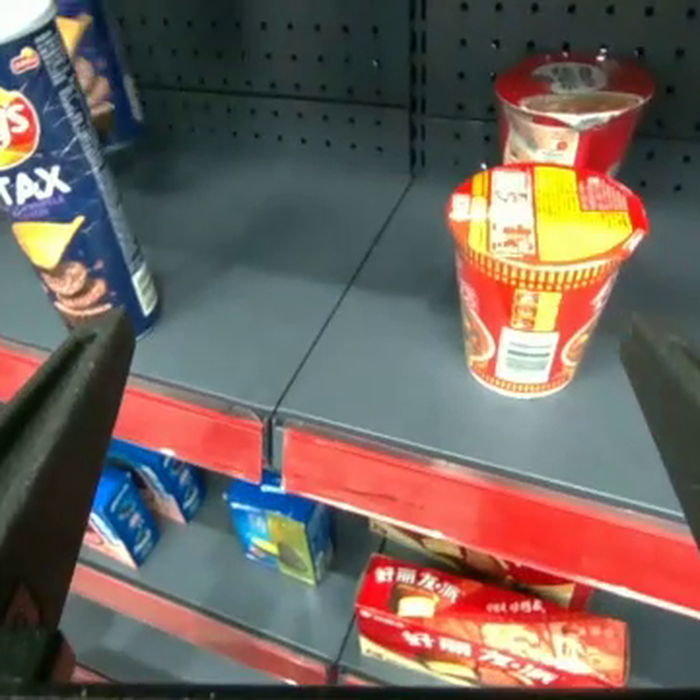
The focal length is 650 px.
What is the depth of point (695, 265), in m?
0.45
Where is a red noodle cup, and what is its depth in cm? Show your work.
Pixel: (576, 96)
Edges: (500, 103), (638, 118)
Size in the image = sqrt((638 - 500)^2 + (118 - 103)^2) = 139 px
Real size: about 8.8 cm
Depth = focal length * real size / size in the image = 650 * 8.8 / 139 = 41.2 cm
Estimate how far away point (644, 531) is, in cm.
31.3
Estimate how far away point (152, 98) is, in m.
0.63
